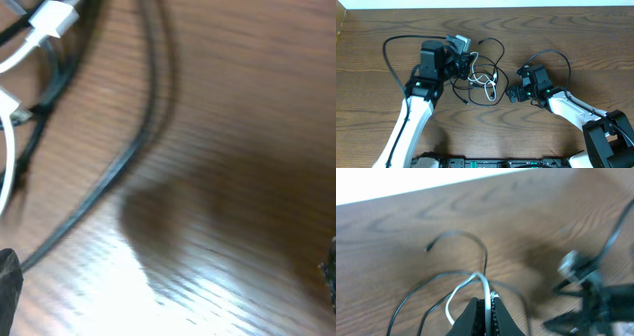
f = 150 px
Give the depth of the spot at (392, 284) relative to the camera. -> 30.1 centimeters
For the log: distance between the spot at (392, 284) and the spot at (398, 237)? -> 11.4 centimeters
Estimate how far from the lens the spot at (473, 218) is. -> 42.6 centimeters
Identify the one closer to the camera: the spot at (524, 245) or the spot at (398, 237). -> the spot at (398, 237)
Distance from the spot at (524, 245) to the spot at (384, 229)? -> 35.5 centimeters
